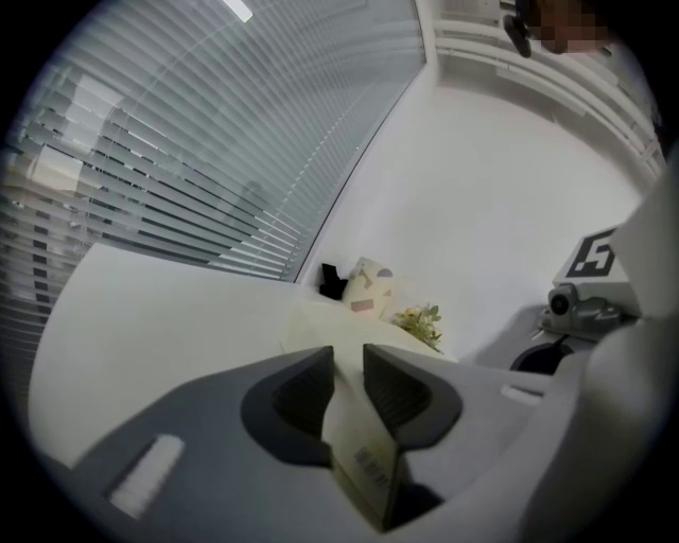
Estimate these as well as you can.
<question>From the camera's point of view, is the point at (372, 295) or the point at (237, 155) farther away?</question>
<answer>The point at (372, 295).</answer>
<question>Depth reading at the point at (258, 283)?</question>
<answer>Approx. 34.2 cm.</answer>
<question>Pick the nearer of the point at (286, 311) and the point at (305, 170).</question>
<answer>The point at (286, 311).</answer>
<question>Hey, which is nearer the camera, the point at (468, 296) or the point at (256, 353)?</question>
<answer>The point at (256, 353).</answer>
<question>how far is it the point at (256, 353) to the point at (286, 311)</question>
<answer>Approx. 14.2 cm.</answer>
